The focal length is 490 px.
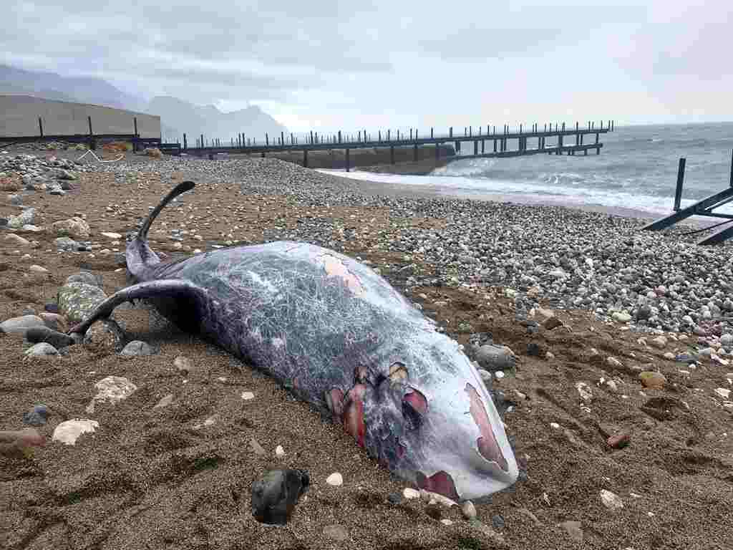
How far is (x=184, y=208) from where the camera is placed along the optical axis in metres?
9.92

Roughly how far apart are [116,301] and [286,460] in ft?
6.20

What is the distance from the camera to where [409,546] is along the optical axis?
2.17 m

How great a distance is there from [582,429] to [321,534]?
6.34 feet

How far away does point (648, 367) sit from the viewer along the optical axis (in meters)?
4.27

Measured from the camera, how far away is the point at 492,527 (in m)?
2.32

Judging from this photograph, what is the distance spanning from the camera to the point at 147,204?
9688 millimetres

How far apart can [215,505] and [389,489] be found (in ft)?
2.75

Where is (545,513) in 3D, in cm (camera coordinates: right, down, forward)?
(90, 120, 247)

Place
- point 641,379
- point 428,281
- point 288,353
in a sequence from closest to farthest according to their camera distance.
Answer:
point 288,353 → point 641,379 → point 428,281

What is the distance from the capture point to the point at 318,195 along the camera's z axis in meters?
15.3

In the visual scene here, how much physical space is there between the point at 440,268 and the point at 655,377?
316cm

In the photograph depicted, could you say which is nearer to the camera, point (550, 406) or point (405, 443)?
point (405, 443)

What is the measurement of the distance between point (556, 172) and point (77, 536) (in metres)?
37.9

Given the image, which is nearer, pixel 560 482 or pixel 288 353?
pixel 560 482

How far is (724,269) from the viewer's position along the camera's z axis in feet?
24.0

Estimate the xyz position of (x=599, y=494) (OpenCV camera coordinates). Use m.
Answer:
(1.25, 1.18, 2.63)

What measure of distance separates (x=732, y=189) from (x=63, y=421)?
1622 cm

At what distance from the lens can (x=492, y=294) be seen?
5.78m

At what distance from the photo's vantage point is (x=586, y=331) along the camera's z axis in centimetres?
494

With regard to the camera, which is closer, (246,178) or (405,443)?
(405,443)

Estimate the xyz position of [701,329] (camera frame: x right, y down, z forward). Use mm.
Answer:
(3599, 581, 5266)

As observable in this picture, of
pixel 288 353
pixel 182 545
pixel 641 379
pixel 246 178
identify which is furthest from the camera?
pixel 246 178
